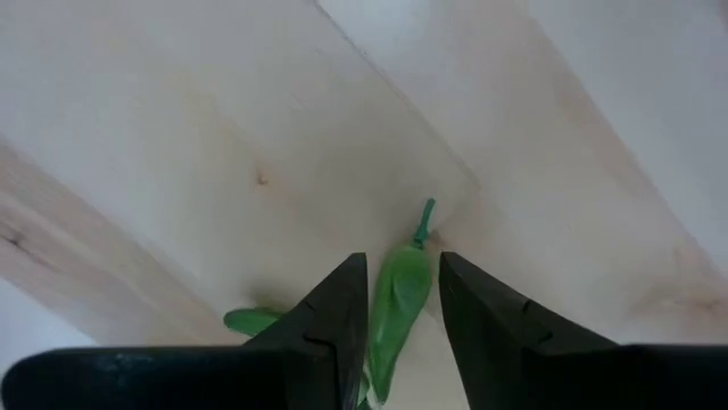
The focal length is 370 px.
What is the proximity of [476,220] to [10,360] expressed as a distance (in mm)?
171

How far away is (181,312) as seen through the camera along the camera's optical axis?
0.13 m

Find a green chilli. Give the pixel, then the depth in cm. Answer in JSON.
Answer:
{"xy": [396, 298], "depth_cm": 12.8}

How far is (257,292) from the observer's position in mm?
128

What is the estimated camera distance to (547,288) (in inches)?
5.30

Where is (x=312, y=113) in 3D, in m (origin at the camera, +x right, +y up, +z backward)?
(-0.018, 0.029, -0.114)

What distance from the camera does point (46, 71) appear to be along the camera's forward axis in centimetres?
10.7

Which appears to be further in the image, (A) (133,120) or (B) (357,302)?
(A) (133,120)

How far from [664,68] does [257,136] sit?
0.429 ft

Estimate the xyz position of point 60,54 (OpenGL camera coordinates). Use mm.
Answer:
(-89, 44, -106)

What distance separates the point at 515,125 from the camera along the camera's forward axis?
4.66 inches

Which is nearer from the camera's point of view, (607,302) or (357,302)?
(357,302)

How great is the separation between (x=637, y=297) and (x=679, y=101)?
71mm

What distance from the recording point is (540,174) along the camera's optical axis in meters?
0.12

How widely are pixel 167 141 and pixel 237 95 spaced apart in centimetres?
2.6

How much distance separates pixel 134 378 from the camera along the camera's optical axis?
0.118 ft

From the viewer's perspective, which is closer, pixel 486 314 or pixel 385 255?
pixel 486 314

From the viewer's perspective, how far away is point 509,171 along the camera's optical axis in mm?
122
